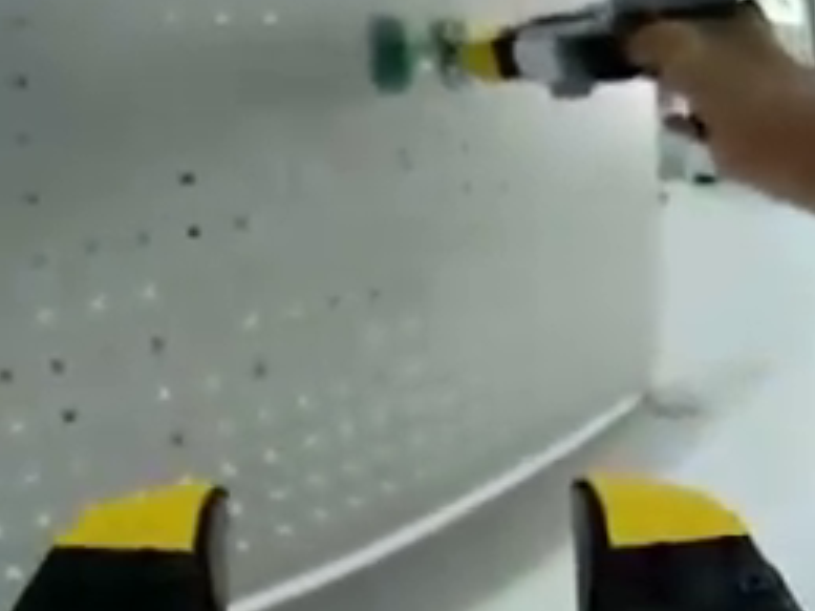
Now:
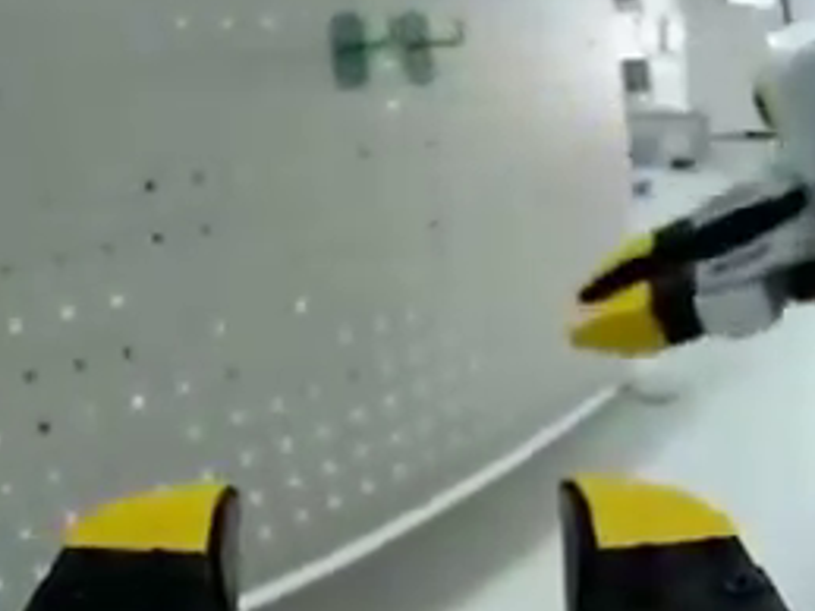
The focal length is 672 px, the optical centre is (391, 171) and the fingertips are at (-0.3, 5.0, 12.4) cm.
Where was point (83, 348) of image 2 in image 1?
[111, 338]
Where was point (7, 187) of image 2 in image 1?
[40, 175]
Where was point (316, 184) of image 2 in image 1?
[349, 184]
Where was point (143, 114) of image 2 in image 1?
[175, 110]
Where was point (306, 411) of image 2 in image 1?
[331, 409]
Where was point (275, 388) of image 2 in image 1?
[301, 386]
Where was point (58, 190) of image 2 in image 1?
[87, 181]
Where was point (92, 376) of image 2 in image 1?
[119, 367]
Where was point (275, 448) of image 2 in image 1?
[298, 445]
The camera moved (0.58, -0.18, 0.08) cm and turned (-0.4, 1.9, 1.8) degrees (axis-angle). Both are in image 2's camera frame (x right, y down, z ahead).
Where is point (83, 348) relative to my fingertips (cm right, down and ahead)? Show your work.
Same point in image 1: (111, 338)
Lens distortion: too large to triangulate
Depth by eye ≈ 28.1 cm
Right of the camera ≈ -14.3 cm
Down from the camera ≈ 8.2 cm
Offset = (right, down, depth) - fingertips = (-14.3, 8.2, 28.1) - (-0.3, 5.0, 12.4) = (-14.0, 3.2, 15.7) cm
Between the fingers? no
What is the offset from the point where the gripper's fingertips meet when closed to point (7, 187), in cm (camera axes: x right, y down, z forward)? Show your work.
Same point in image 1: (40, 175)
Lens distortion: too large to triangulate
Depth by eye ≈ 26.0 cm
Right of the camera ≈ -16.8 cm
Down from the camera ≈ 0.7 cm
Offset = (right, down, depth) - fingertips = (-16.8, 0.7, 26.0) - (-0.3, 5.0, 12.4) = (-16.5, -4.3, 13.6) cm
Between the fingers? no
